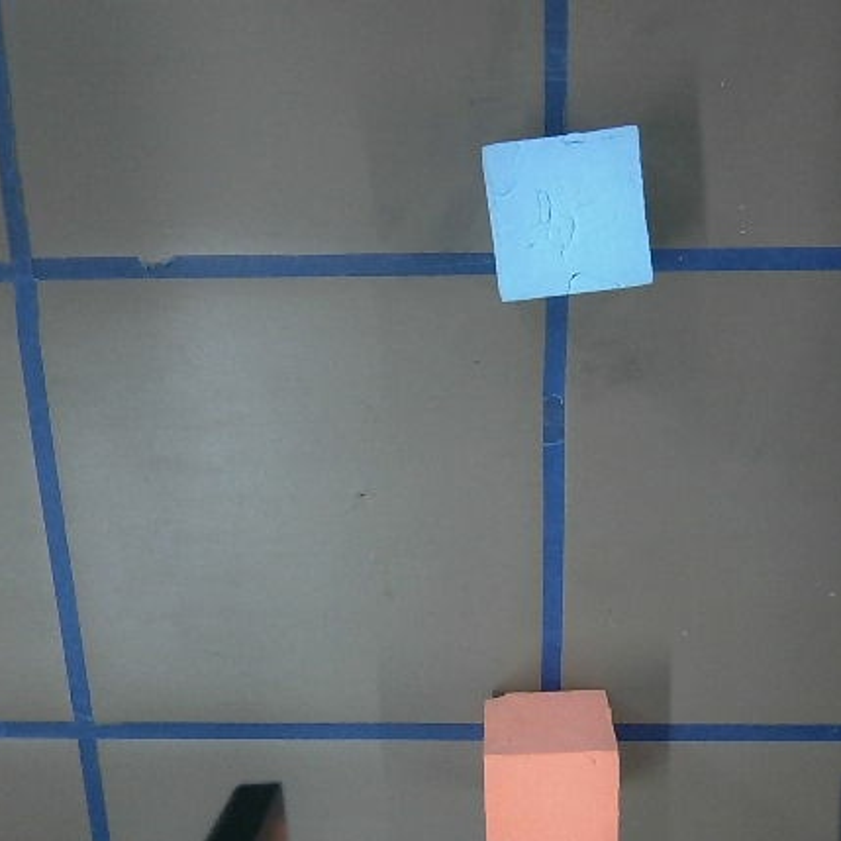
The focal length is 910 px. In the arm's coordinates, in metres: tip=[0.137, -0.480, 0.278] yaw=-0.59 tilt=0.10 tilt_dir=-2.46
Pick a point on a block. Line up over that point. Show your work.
Block: pixel (561, 195)
Where the gripper would land: (532, 471)
Gap right in the picture ~ 0.012 m
Gap up in the picture ~ 0.121 m
Picture right, in the arm's axes = (cos(yaw), sin(yaw)) = (cos(-0.59), sin(-0.59)) = (0.831, -0.556)
Picture up, in the arm's axes = (-sin(yaw), cos(yaw)) = (0.556, 0.831)
Move = gap right * picture right + gap up * picture up = 0.012 * (0.831, -0.556) + 0.121 * (0.556, 0.831) = (0.077, 0.094) m
New position = tip + move = (0.137, -0.480) + (0.077, 0.094) = (0.214, -0.386) m
Length of the move = sqrt(0.077**2 + 0.094**2) = 0.122 m
Lined up already (within 0.02 m)? 0.122 >= 0.02, so no
